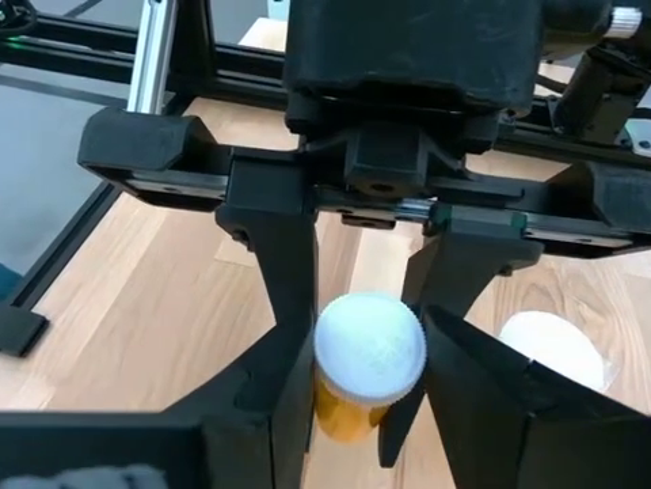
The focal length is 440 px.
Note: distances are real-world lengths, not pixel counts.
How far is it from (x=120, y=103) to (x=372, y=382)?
2.020 m

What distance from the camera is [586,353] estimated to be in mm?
189

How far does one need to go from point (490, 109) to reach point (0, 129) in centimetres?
205.6

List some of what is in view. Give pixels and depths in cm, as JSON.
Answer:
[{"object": "cap", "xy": [369, 344], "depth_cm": 10.1}]

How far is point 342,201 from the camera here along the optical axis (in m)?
0.142

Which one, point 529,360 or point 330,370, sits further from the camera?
point 330,370

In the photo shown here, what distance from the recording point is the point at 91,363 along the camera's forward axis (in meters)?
0.242

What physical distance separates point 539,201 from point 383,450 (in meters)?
0.092

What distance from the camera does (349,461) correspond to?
21.8 centimetres

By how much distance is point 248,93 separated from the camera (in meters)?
0.408

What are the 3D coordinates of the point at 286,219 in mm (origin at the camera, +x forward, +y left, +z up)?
(126, 11, 7)

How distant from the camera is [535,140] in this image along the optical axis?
1.240ft

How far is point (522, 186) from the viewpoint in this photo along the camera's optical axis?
0.459 feet

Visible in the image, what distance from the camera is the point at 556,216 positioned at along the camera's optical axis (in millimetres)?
134

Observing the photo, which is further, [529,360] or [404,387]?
[404,387]

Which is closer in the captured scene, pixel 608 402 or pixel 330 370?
pixel 608 402

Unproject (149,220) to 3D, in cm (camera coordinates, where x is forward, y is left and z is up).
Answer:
(31.3, 12.6, 1.7)

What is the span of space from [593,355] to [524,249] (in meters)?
0.100
